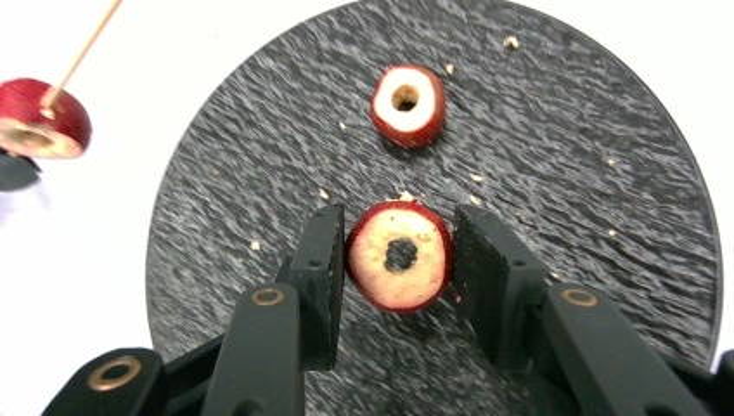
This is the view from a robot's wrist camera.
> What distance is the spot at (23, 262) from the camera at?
The camera is 206mm from the spot at (23, 262).
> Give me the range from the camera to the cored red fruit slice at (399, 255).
89mm from the camera.
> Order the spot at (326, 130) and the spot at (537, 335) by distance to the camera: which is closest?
Should be the spot at (537, 335).
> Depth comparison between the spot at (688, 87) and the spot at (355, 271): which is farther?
It's the spot at (688, 87).
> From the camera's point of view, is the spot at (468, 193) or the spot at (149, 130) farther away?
The spot at (149, 130) sits farther back.
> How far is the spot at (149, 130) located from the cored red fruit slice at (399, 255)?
~180mm
